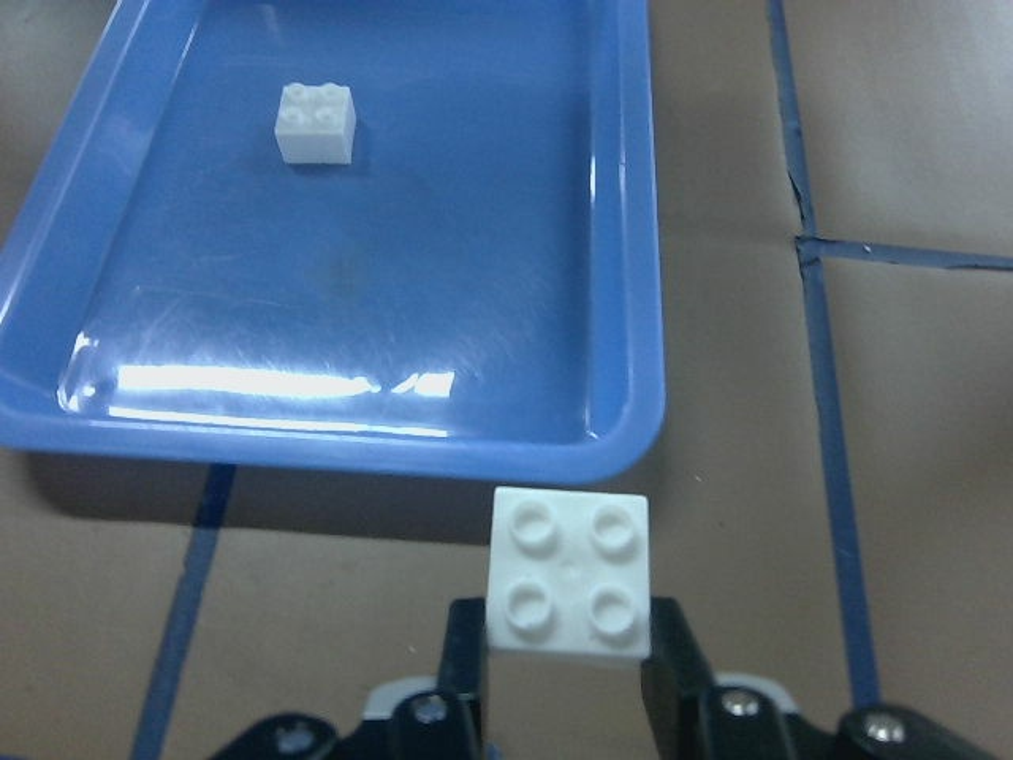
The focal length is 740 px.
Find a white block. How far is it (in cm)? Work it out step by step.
Position in the image: (567, 594)
Opposite edges: (566, 657), (576, 492)
Size in the image = √((576 − 566)² + (657 − 492)²) = 165 px
True size ≈ 3.2 cm
Distance = focal length × true size ÷ size in the image = 740 × 3.2 ÷ 165 = 14.4 cm
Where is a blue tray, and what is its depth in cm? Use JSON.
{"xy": [434, 307], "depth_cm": 32.1}
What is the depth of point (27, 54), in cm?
39.3
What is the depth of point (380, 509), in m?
0.278
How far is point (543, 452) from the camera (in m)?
0.257
